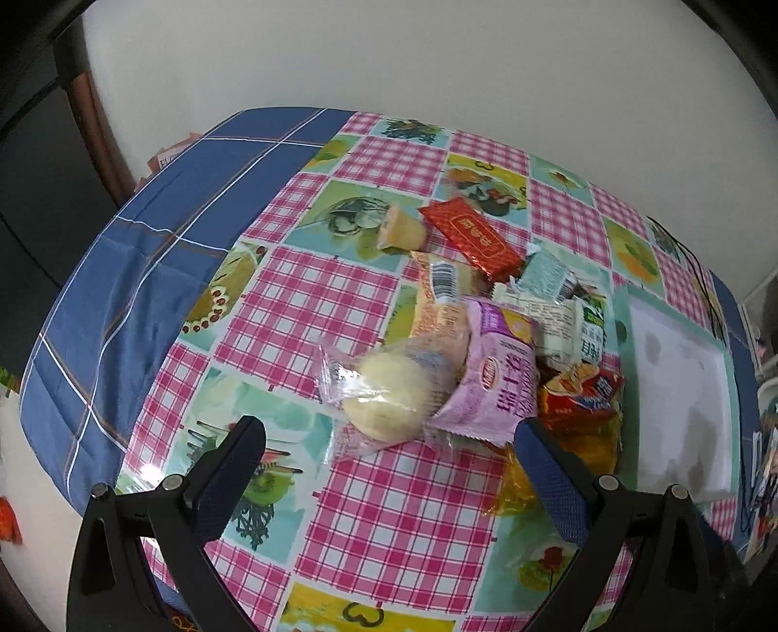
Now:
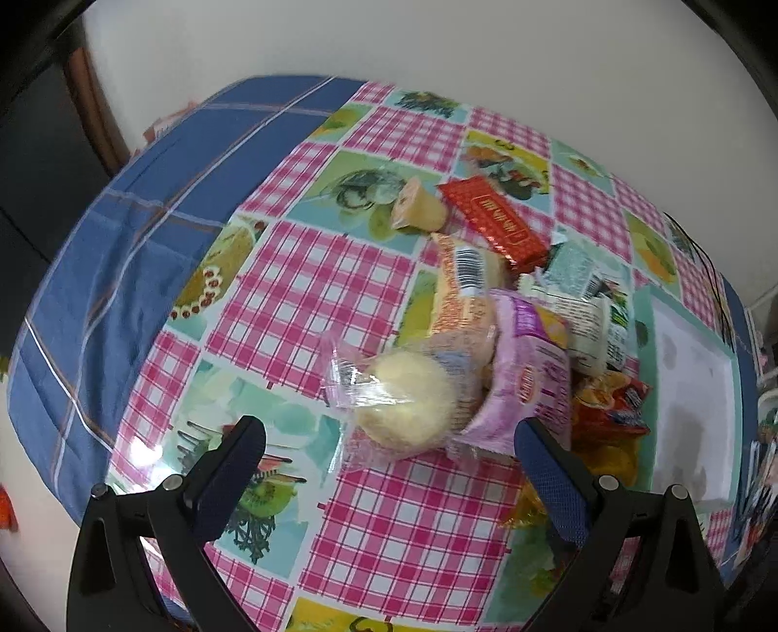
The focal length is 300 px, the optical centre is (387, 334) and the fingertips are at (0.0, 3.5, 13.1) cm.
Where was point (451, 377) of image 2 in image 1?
[425, 372]
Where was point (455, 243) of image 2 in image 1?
[431, 259]
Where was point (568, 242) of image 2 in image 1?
[542, 252]
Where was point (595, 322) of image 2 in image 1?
[567, 322]
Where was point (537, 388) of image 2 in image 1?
[499, 376]
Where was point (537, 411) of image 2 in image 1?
[500, 396]
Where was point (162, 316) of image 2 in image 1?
[174, 330]
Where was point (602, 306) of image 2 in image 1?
[575, 307]
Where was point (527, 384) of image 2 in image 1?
[490, 373]
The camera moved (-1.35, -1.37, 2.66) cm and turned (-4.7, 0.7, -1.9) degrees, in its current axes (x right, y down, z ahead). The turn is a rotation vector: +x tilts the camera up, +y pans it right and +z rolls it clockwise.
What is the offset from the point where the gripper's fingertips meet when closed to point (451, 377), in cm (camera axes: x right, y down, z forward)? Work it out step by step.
Match in image 1: (425, 372)
Lens distortion: small
Corrected for the turn = (425, 372) rotated by (4.7, -0.7, 1.9) degrees = (420, 348)
Disparity in x = 420 − 451 = -31 px
Pixels from centre = 420 − 387 = 33 px
Depth = (focal length × move right − pixels from centre × move ahead) ÷ disparity = (300 × (-1.35) − 33 × 2.66) ÷ (-31) = (-405 − 87.78) ÷ (-31) = -492.78 ÷ (-31) = 15.9 cm
Right of the camera ≈ 3.5 cm
Down from the camera ≈ 2.4 cm
From the fingertips = (right, down, depth) − fingertips = (3.5, 2.4, 15.9) − (0.0, 3.5, 13.1) = (3.5, -1.1, 2.8) cm
Between the fingers? no
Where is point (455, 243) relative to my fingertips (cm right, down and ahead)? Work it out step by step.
Match in image 1: (431, 259)
Lens distortion: too large to triangulate
Depth ≈ 20.2 cm
Right of the camera ≈ 4.8 cm
Down from the camera ≈ -6.4 cm
From the fingertips = (right, down, depth) − fingertips = (4.8, -6.4, 20.2) − (0.0, 3.5, 13.1) = (4.8, -9.9, 7.1) cm
Between the fingers? no
